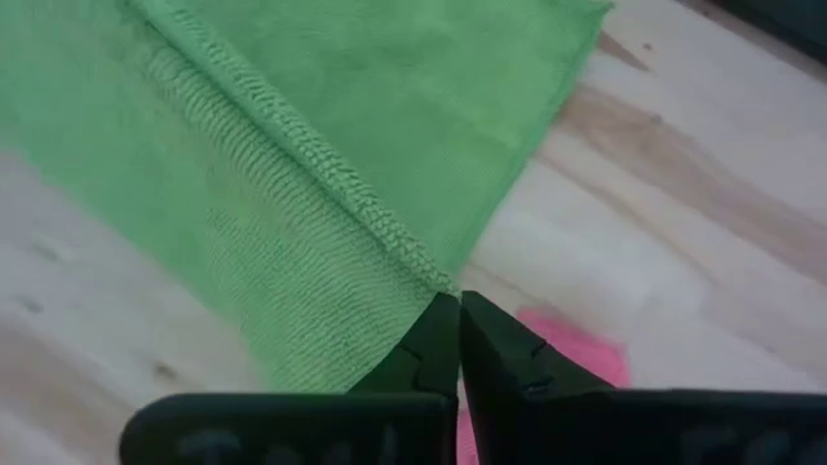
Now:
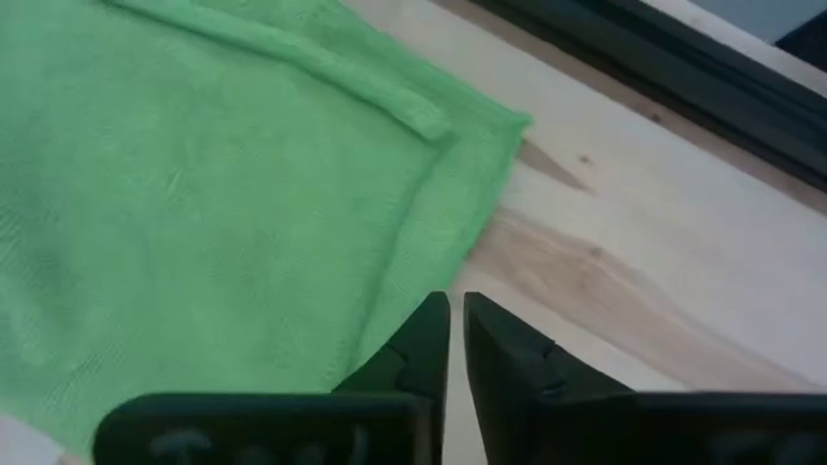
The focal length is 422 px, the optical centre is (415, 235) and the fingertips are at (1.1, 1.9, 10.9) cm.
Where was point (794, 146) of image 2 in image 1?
out of view
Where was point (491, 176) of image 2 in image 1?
[573, 55]
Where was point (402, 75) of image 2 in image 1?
out of view
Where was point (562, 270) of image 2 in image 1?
[627, 133]
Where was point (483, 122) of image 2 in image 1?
[572, 10]
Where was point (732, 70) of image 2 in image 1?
out of view
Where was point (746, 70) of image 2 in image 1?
out of view
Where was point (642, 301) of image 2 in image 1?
[693, 160]
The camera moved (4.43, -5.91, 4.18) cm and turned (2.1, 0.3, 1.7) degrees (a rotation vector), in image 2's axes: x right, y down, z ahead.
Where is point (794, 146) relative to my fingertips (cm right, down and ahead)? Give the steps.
Same point in image 1: out of view, so can't triangulate
Estimated depth ≈ 15.8 cm
Right of the camera ≈ 14.4 cm
Down from the camera ≈ -3.4 cm
From the fingertips = (right, down, depth) − fingertips = (14.4, -3.4, 15.8) − (1.1, 1.9, 10.9) = (13.3, -5.3, 4.9) cm
Between the fingers? no
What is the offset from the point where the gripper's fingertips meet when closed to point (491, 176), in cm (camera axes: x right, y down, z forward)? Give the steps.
Same point in image 1: (573, 55)
Lens distortion: small
Corrected for the turn = (573, 55) rotated by (-2.1, -0.3, -1.7) degrees = (563, 69)
Disparity in y = 69 − 176 = -107 px
Pixels from centre = 69 − 235 = -166 px
Depth = (focal length × move down − pixels from centre × move ahead) / disparity = (422 × (-5.91) − (-166) × 4.18) / (-107) = (-2494.02 − (-693.88)) / (-107) = -1800.14 / (-107) = 16.8 cm
Right of the camera = (x − centre x) × depth / focal length = (491 − 415) × 16.8 / 422 = 3.0 cm
Down from the camera = (y − centre y) × depth / focal length = (176 − 235) × 16.8 / 422 = -2.3 cm
From the fingertips = (right, down, depth) − fingertips = (3.0, -2.3, 16.8) − (1.1, 1.9, 10.9) = (1.9, -4.2, 5.9) cm
Between the fingers? no
